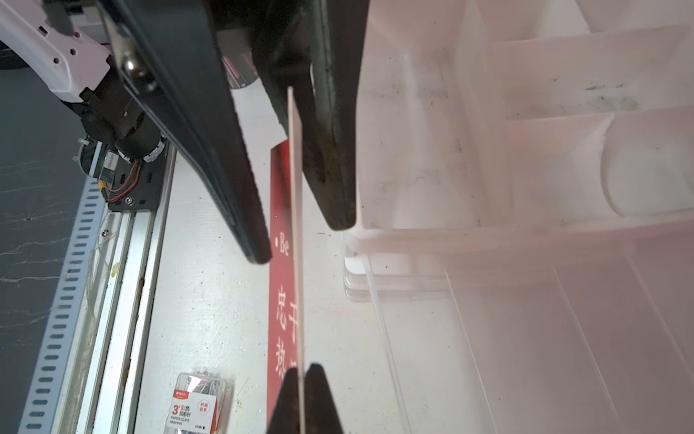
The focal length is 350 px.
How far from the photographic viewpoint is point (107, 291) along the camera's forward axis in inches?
17.02

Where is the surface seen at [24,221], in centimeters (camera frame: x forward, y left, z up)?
(45.9, 46.2, -0.6)

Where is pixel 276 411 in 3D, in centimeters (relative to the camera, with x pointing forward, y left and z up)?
(8.0, 1.6, -3.9)

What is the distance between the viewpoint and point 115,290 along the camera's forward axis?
0.434 metres

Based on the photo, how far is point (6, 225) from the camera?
0.457 m

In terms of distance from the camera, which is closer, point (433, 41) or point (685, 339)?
point (433, 41)

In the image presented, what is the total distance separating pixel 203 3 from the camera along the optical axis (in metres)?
0.079

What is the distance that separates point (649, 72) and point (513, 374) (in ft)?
0.970

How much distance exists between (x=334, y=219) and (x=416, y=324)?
0.333 metres

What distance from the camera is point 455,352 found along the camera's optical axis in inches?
16.60

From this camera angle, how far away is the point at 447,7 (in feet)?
0.900

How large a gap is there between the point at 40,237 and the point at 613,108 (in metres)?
0.652

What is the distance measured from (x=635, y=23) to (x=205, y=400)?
48.6 centimetres

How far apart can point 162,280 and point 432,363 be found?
338mm

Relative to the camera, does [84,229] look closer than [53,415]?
No

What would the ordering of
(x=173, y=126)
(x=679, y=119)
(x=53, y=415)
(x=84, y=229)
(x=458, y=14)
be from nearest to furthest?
(x=173, y=126)
(x=679, y=119)
(x=458, y=14)
(x=53, y=415)
(x=84, y=229)

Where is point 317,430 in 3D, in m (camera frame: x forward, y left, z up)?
(0.074, 0.007, -0.039)

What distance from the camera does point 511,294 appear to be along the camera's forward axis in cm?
44.4

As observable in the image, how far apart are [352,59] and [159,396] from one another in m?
0.432

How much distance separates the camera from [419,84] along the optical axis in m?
0.294

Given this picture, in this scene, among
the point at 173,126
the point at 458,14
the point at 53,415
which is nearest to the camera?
the point at 173,126

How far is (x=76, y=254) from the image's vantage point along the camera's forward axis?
0.446 meters
